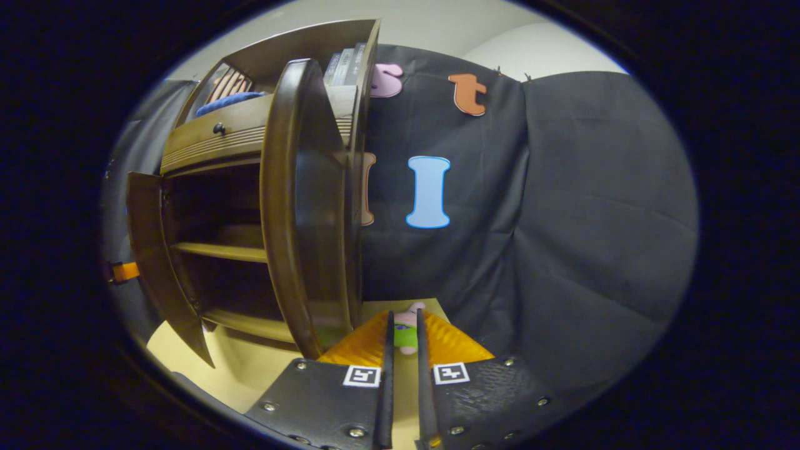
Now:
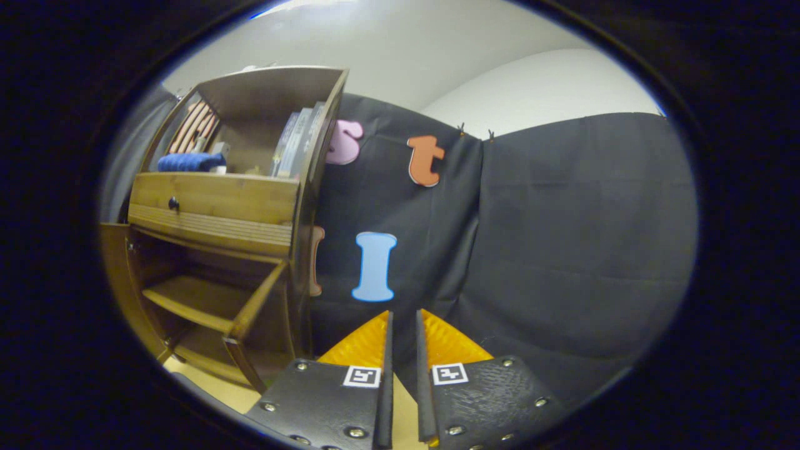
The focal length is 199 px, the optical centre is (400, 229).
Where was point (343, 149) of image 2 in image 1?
[385, 85]
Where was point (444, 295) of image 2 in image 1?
[499, 227]
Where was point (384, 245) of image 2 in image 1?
[437, 168]
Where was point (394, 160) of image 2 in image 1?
[438, 92]
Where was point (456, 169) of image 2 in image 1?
[500, 103]
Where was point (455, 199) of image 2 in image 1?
[504, 130]
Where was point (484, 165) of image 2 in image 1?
[527, 102]
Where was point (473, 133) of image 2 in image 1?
[510, 75]
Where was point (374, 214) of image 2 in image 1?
[425, 139]
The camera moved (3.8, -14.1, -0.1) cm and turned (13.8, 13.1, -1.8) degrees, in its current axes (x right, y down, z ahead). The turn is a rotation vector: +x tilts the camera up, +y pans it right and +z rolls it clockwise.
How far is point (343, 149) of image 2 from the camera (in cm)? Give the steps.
Same point in image 1: (385, 85)
Lens distortion: too large to triangulate
Depth by eye ~ 71.0 cm
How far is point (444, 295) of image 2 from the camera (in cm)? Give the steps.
Same point in image 1: (499, 227)
Lens distortion: too large to triangulate
Depth by eye ~ 85.8 cm
